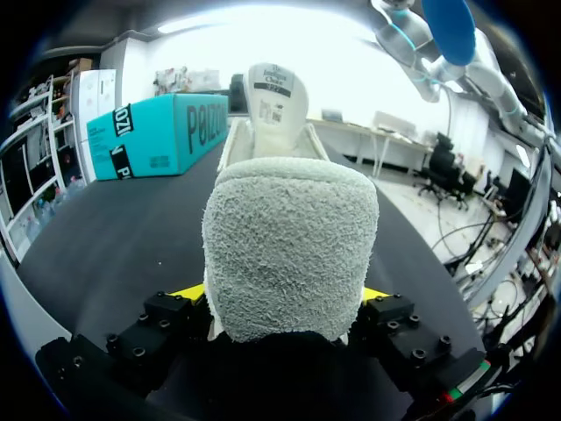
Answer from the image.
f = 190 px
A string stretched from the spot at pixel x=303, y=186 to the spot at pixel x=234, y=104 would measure 276 cm.
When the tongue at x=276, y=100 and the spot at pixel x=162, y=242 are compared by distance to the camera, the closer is the tongue at x=276, y=100.
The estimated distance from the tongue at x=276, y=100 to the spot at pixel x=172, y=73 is 359 cm.
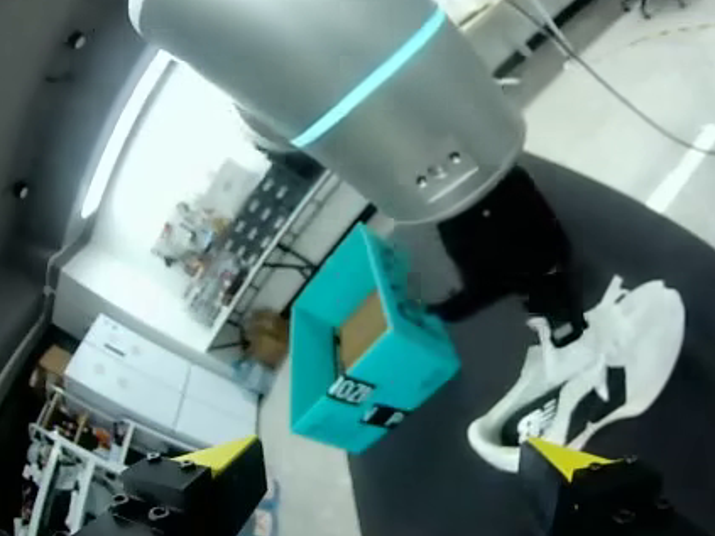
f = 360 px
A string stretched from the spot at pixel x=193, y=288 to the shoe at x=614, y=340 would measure 375 cm.
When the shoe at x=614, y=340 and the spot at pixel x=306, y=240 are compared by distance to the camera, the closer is the shoe at x=614, y=340.
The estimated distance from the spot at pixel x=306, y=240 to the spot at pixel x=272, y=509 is 245 cm.
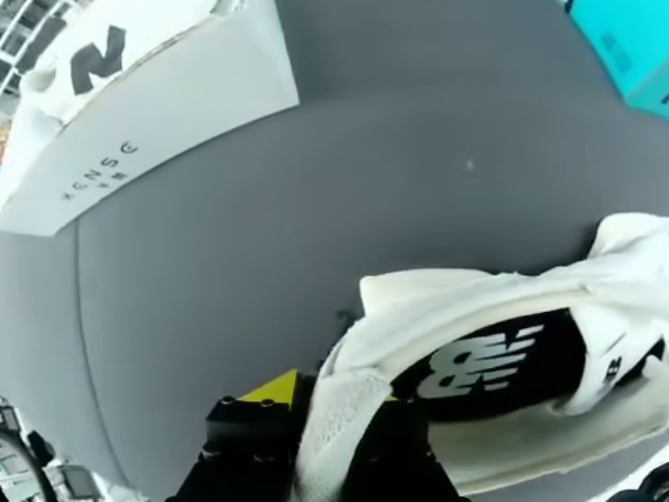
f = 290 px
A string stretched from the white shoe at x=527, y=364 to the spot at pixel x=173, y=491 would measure 35 cm.
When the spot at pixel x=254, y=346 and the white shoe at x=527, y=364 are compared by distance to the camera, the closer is the white shoe at x=527, y=364.
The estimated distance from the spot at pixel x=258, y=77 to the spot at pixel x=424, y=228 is 14 cm.
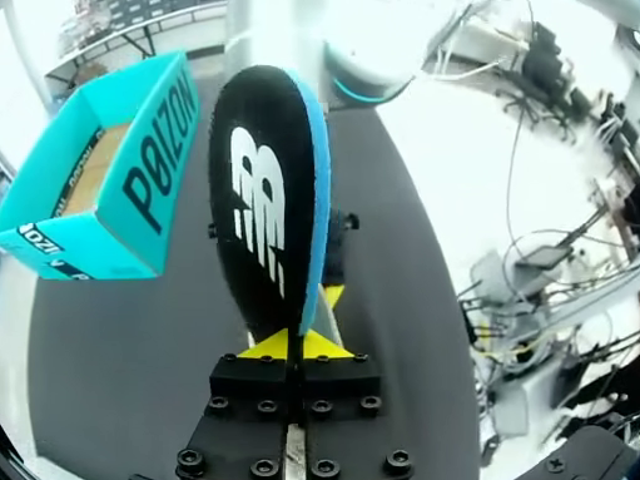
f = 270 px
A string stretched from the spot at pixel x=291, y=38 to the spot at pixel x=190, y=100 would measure 36 cm.
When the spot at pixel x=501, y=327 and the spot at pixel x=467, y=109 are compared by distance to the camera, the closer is the spot at pixel x=501, y=327.
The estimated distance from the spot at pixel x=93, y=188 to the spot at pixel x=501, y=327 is 139 cm.
